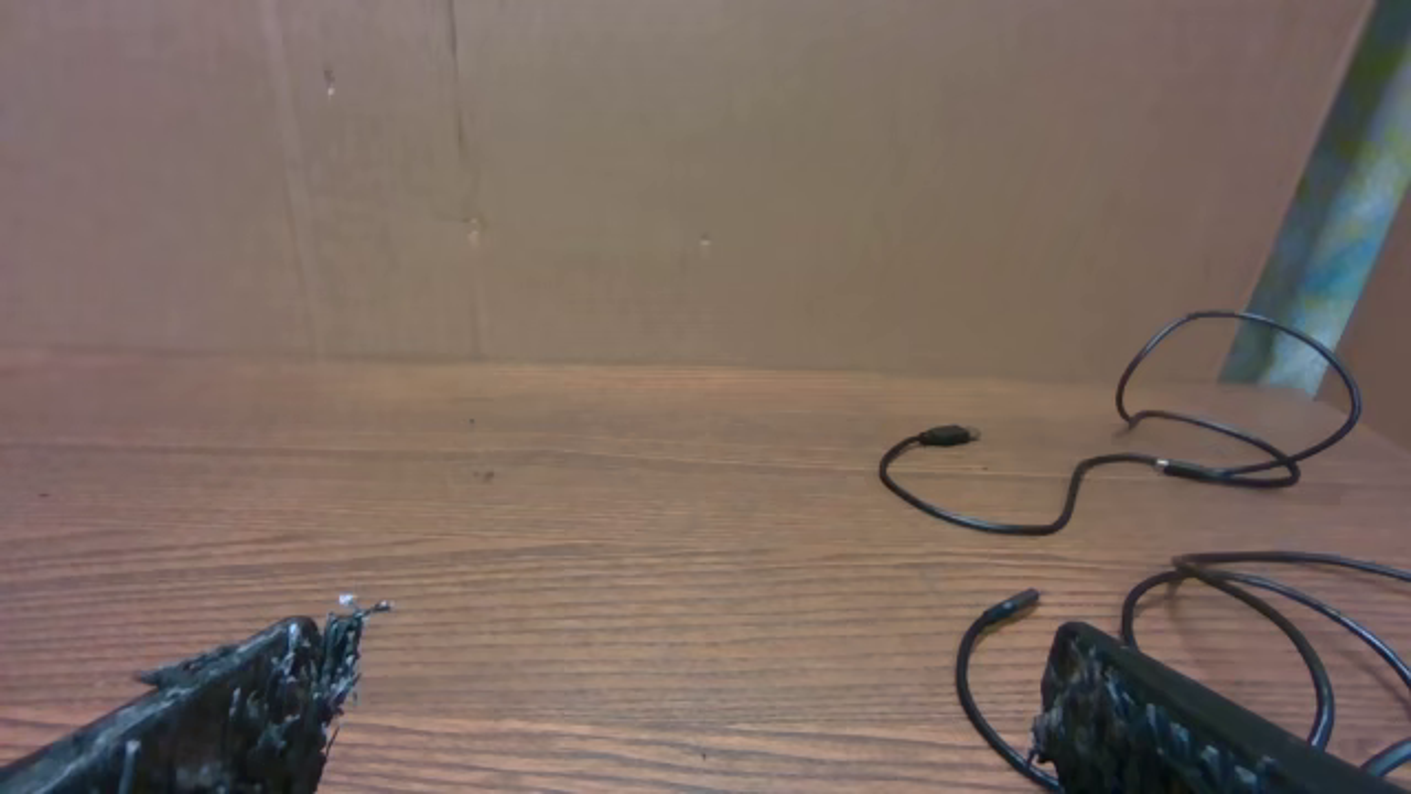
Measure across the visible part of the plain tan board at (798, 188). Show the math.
True size ≈ 64.8 cm
Endpoints: (479, 188), (1290, 188)
Size in pixels = 1290 − 479 = 811 px
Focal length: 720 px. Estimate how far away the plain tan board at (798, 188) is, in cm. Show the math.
Depth = focal length × true size / size in pixels = 720 × 64.8 / 811 = 57.5 cm
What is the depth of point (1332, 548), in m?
0.42
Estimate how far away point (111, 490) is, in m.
0.44
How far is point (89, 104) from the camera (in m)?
0.55
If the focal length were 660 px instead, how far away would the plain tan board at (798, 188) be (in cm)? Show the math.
Depth = focal length × true size / size in pixels = 660 × 64.8 / 811 = 52.7 cm
